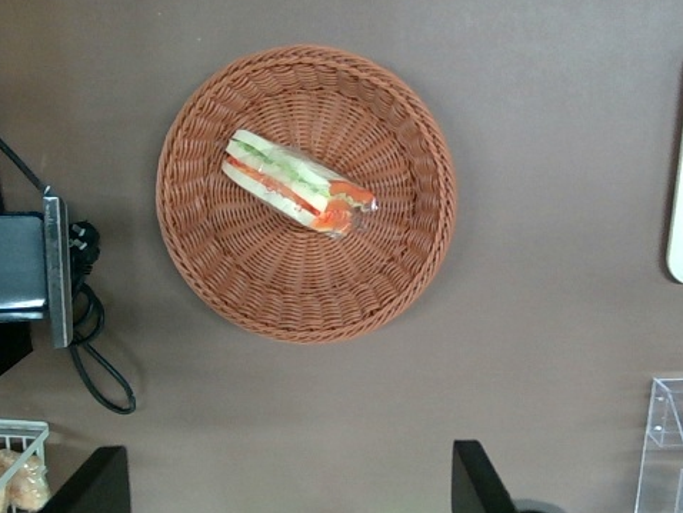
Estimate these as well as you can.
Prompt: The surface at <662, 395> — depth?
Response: Depth: 25.4 inches.

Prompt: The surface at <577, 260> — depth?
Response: Depth: 23.9 inches.

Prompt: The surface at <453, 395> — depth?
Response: Depth: 25.6 inches.

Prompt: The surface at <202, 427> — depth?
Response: Depth: 26.2 inches.

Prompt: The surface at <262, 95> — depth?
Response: Depth: 21.8 inches.

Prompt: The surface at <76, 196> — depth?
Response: Depth: 23.6 inches.

